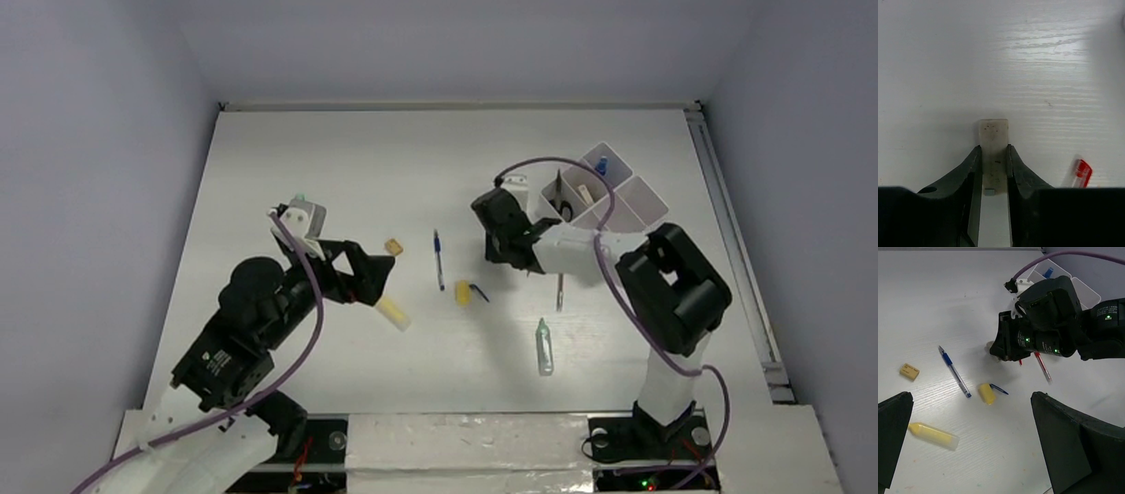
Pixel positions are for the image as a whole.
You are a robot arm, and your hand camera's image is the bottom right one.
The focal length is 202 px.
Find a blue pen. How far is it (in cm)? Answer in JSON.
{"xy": [954, 371], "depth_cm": 43.7}
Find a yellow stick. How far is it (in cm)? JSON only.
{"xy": [934, 434], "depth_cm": 35.9}
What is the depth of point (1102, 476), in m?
0.067
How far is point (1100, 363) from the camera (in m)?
0.621
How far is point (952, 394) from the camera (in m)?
0.415
